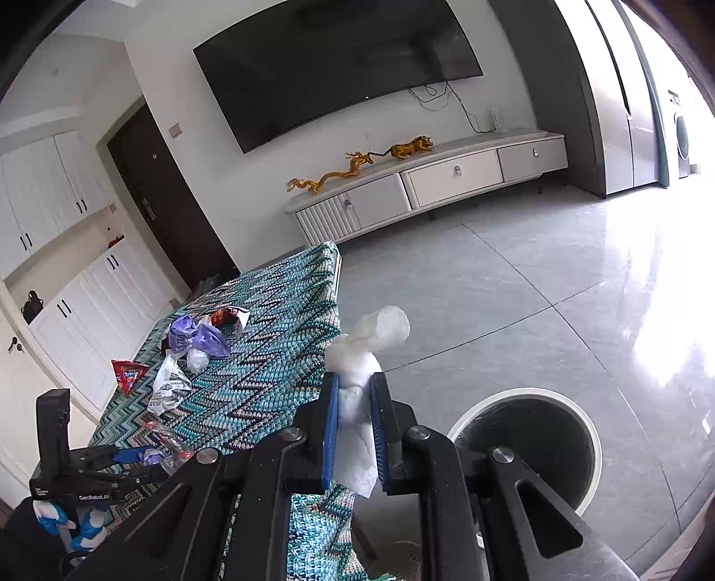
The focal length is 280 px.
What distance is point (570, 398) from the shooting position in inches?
20.30

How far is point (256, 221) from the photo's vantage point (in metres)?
1.659

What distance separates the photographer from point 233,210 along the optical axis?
1.596 m

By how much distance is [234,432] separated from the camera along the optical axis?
0.239 metres

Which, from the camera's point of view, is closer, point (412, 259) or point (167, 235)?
point (412, 259)

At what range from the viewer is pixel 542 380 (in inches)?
23.44

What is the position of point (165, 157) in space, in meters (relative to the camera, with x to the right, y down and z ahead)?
(-1.697, -1.385, 1.758)

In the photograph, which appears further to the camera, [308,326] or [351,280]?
[351,280]

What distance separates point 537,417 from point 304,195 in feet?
4.963

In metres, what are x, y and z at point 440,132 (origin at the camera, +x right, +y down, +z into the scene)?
(0.547, -1.117, 1.397)

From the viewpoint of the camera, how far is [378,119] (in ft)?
4.388

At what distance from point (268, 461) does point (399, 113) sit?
1.777 m

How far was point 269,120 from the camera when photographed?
124.4 centimetres

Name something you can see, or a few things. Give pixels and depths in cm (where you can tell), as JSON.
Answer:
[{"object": "large TV", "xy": [335, 62]}, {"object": "white TV cabinet", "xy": [425, 188], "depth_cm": 134.3}, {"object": "round bin", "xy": [531, 447], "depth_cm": 37.4}]

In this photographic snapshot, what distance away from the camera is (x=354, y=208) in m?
1.388

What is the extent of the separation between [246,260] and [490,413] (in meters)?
1.832

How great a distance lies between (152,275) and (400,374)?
2.605 m

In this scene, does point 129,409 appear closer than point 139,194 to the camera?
Yes
